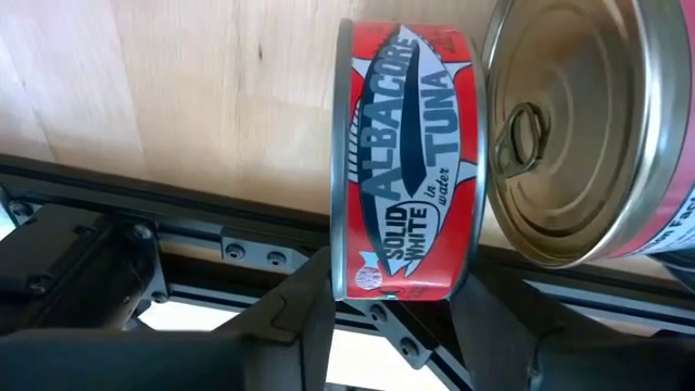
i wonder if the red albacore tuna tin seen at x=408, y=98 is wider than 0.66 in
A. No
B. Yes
B
